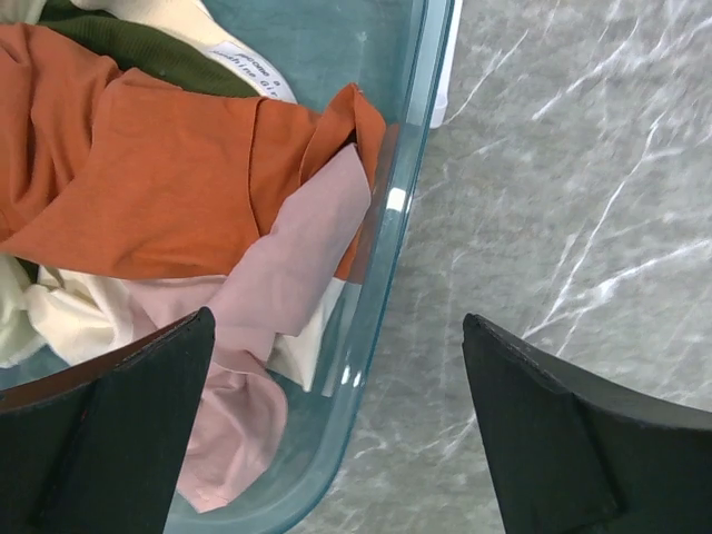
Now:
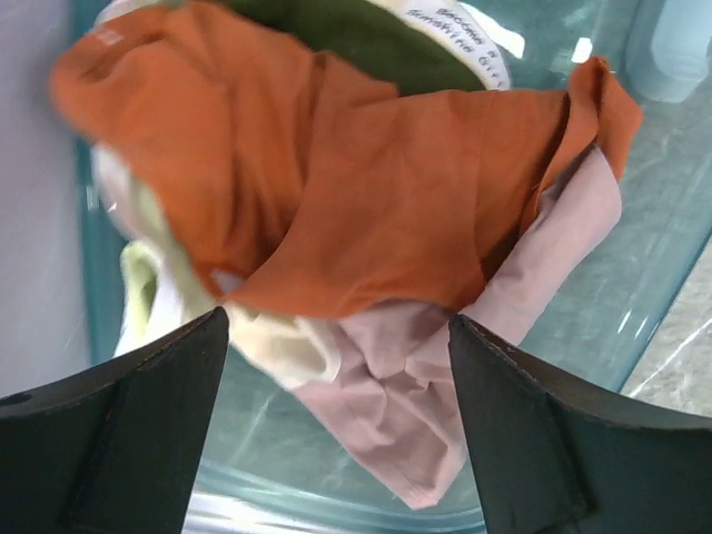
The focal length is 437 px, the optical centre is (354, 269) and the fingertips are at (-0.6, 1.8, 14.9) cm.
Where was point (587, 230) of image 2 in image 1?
[338, 198]
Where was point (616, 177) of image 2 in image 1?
[364, 165]
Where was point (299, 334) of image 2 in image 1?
[103, 317]
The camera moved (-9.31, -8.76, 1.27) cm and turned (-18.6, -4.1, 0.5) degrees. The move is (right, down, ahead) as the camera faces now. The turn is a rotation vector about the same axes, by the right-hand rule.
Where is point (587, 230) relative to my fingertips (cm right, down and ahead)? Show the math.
In image 1: (338, 198)
Lens distortion: small
Corrected for the turn = (338, 198) rotated by (18.6, 4.1, -0.5) degrees = (368, 38)
Parallax in x = 368 - 587 = -219 px
Pixels from centre = 368 - 354 = 14 px
Depth = (focal length * move right - pixels from centre * move ahead) / parallax = (437 * (-9.31) - 14 * 1.27) / (-219) = (-4068.47 - 17.78) / (-219) = -4086.25 / (-219) = 18.7 cm
Right of the camera = (x - centre x) * depth / focal length = (587 - 354) * 18.7 / 437 = 10.0 cm
Down from the camera = (y - centre y) * depth / focal length = (230 - 269) * 18.7 / 437 = -1.7 cm
From the fingertips = (right, down, depth) - fingertips = (10.0, -1.7, 18.7) - (-0.6, 1.8, 14.9) = (10.6, -3.5, 3.8) cm
If I closed now, would that point be between the fingertips? no
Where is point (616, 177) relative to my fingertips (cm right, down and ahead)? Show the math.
In image 1: (364, 165)
Lens distortion: small
Corrected for the turn = (364, 165) rotated by (18.6, 4.1, -0.5) degrees = (398, -5)
Parallax in x = 398 - 616 = -218 px
Pixels from centre = 398 - 354 = 44 px
Depth = (focal length * move right - pixels from centre * move ahead) / parallax = (437 * (-9.31) - 44 * 1.27) / (-218) = (-4068.47 - 55.88) / (-218) = -4124.35 / (-218) = 18.9 cm
Right of the camera: about 11.5 cm
Down from the camera: about -4.0 cm
From the fingertips = (right, down, depth) - fingertips = (11.5, -4.0, 18.9) - (-0.6, 1.8, 14.9) = (12.1, -5.8, 4.0) cm
If I closed now, would that point be between the fingertips? no
